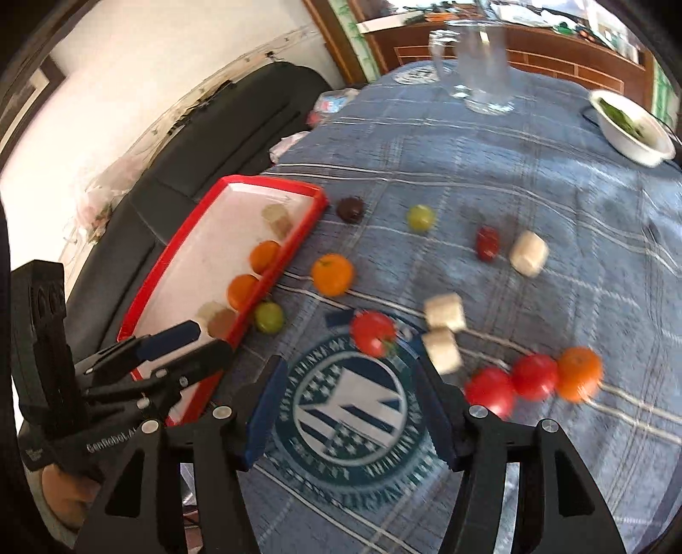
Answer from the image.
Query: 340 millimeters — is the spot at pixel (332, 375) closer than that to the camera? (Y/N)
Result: Y
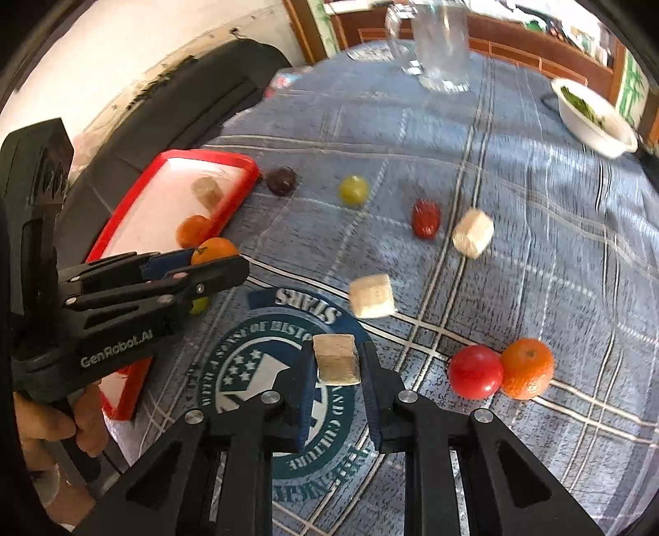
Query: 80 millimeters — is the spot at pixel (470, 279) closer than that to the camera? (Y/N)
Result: N
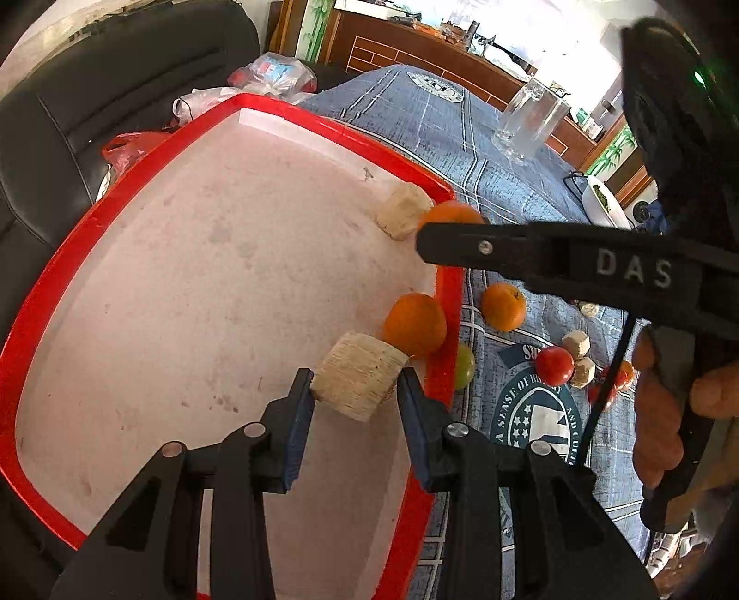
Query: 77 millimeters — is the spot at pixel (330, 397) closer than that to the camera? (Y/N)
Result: N
